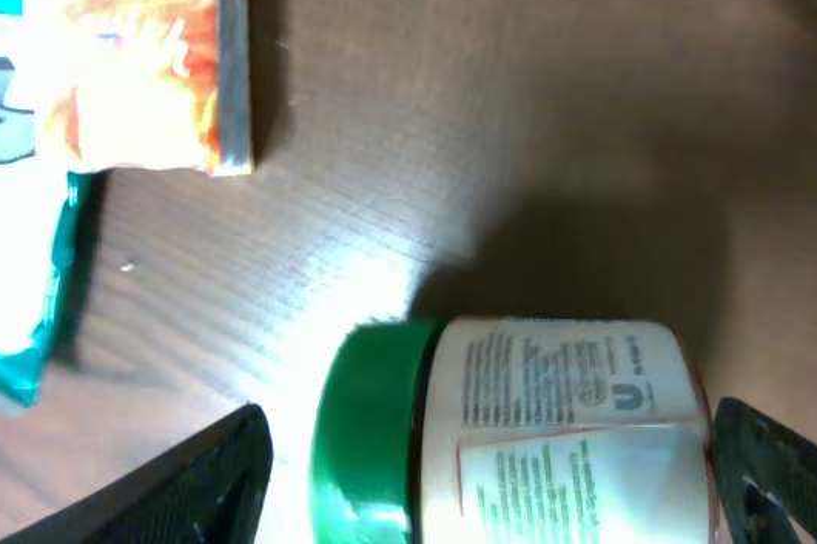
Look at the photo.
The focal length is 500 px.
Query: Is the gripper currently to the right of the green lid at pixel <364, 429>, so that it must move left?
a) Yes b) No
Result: a)
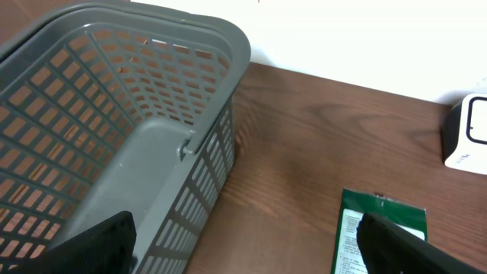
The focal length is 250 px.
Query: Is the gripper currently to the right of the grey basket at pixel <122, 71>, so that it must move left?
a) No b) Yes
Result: b)
